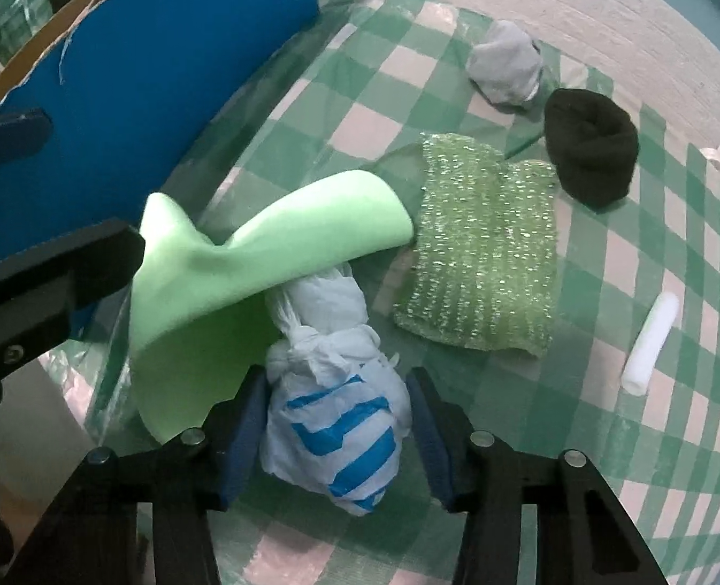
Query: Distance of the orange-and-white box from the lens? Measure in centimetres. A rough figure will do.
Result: No orange-and-white box in view, so I can't say.
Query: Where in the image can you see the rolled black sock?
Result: x=590, y=155
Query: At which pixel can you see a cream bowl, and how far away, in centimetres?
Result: This image doesn't seem to have a cream bowl in it.
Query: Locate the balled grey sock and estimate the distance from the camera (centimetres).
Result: x=505, y=69, 14 cm
